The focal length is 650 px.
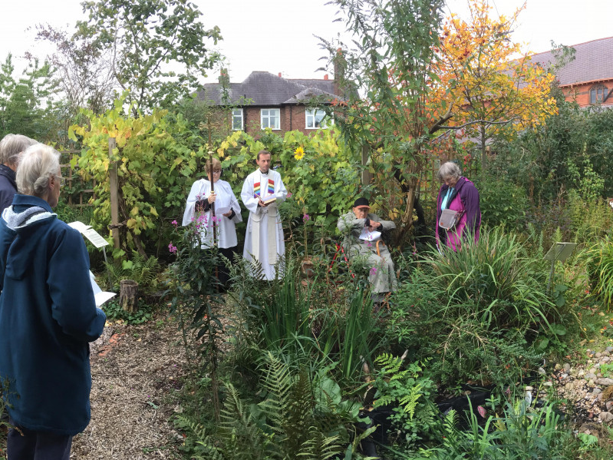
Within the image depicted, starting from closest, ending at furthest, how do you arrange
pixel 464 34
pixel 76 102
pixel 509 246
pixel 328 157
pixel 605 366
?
pixel 605 366 → pixel 509 246 → pixel 328 157 → pixel 464 34 → pixel 76 102

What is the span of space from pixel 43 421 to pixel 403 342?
119 inches

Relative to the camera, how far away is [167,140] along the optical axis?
30.1 ft

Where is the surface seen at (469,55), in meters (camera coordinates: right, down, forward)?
(2.65, -2.84, 10.41)

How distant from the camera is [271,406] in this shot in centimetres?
396

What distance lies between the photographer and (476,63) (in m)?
10.6

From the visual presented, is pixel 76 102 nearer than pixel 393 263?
No

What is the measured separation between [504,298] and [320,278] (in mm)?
1684

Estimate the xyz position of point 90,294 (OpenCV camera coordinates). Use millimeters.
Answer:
(-921, 278, 2935)

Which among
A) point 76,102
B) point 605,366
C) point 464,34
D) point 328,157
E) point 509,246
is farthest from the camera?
point 76,102

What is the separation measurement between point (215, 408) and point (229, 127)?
10.5 m

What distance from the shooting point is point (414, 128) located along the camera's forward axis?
711cm

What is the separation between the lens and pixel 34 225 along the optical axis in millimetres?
2938

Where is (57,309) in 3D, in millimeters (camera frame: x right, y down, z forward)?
(-1036, 335, 2877)

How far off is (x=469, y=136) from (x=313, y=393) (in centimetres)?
576

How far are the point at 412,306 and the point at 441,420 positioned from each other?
154 cm

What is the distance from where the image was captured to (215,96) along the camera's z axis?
44.4 m

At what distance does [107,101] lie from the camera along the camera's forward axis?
61.2 ft

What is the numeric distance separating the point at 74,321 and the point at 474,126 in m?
7.59

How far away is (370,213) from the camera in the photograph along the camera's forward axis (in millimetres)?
6837

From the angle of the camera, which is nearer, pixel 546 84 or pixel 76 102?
pixel 546 84

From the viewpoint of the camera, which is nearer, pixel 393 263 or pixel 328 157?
pixel 393 263

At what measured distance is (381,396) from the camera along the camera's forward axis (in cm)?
456
